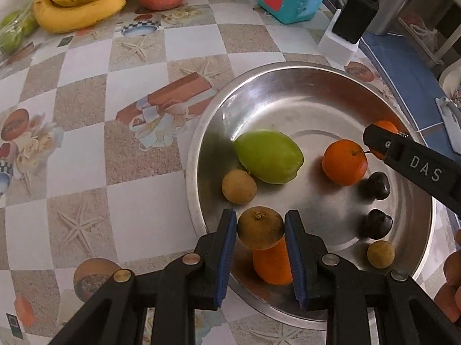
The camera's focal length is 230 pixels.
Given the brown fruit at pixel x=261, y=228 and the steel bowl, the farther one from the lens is the steel bowl.
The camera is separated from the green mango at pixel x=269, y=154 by 16.3 cm.
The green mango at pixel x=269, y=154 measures 4.9 cm across.
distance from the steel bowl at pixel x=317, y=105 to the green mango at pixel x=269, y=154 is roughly 10.0 cm
